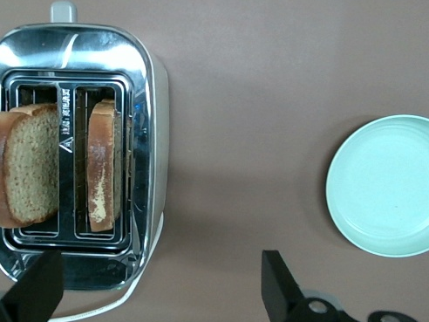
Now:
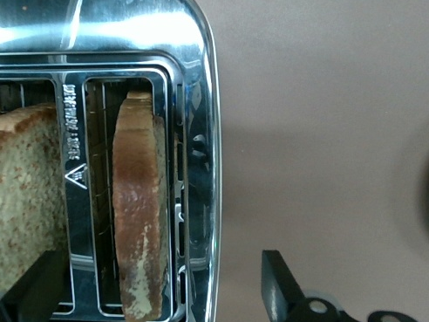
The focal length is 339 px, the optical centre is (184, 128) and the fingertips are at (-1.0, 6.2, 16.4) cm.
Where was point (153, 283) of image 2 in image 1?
[107, 197]
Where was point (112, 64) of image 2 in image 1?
[92, 78]
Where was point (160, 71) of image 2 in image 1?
[120, 83]
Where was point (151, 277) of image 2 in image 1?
[106, 193]
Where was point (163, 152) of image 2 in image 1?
[119, 130]
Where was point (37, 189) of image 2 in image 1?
[41, 153]
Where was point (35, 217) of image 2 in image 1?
[38, 170]
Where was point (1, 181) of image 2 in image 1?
[22, 142]
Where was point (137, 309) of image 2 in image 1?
[97, 214]
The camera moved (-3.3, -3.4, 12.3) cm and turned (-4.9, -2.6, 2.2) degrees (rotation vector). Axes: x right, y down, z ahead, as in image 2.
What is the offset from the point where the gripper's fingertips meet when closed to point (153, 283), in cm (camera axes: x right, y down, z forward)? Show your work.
In image 1: (107, 197)
Lens distortion: small
Without the rotation = (107, 197) rotated by (4.9, 2.6, -2.2) degrees = (126, 169)
Parallax in y = 169 − 283 = -114 px
Pixels from centre = 169 − 128 = 41 px
Depth = (focal length × move down − pixels from centre × move ahead) / parallax = (339 × (-3.4) − 41 × 12.3) / (-114) = (-1152.6 − 504.3) / (-114) = -1656.9 / (-114) = 14.5 cm
Right of the camera = (x − centre x) × depth / focal length = (153 − 184) × 14.5 / 339 = -1.3 cm
Down from the camera = (y − centre y) × depth / focal length = (283 − 128) × 14.5 / 339 = 6.6 cm
Offset = (right, down, depth) − fingertips = (-1.3, 6.6, 14.5) − (-1.0, 6.2, 16.4) = (-0.3, 0.4, -1.9) cm
Is that point where the fingertips would close? yes
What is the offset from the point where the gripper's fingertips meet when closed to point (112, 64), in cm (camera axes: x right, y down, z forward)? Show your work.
In image 1: (92, 78)
Lens distortion: small
Without the rotation = (92, 78) rotated by (4.9, 2.6, -2.2) degrees = (105, 52)
Parallax in y = 52 − 64 = -12 px
Pixels from centre = 52 − 128 = -76 px
Depth = (focal length × move down − pixels from centre × move ahead) / parallax = (339 × (-3.4) − (-76) × 12.3) / (-12) = (-1152.6 − (-934.8)) / (-12) = -217.8 / (-12) = 18.2 cm
Right of the camera = (x − centre x) × depth / focal length = (112 − 184) × 18.2 / 339 = -3.9 cm
Down from the camera = (y − centre y) × depth / focal length = (64 − 128) × 18.2 / 339 = -3.4 cm
Offset = (right, down, depth) − fingertips = (-3.9, -3.4, 18.2) − (-1.0, 6.2, 16.4) = (-2.9, -9.6, 1.8) cm
Is that point where the fingertips would close? no
